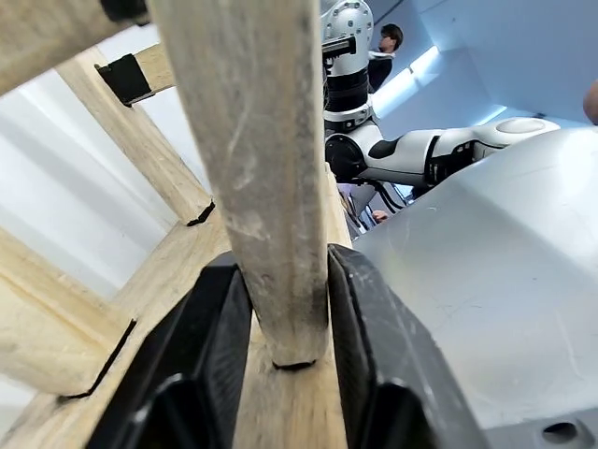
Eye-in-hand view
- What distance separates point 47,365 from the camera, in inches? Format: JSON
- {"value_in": 4.7}
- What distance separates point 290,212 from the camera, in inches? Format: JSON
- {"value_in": 2.5}
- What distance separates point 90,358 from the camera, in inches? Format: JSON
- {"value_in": 5.2}
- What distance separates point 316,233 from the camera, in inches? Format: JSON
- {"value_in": 2.7}
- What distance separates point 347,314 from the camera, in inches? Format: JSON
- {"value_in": 2.6}
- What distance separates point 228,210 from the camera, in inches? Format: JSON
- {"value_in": 2.5}
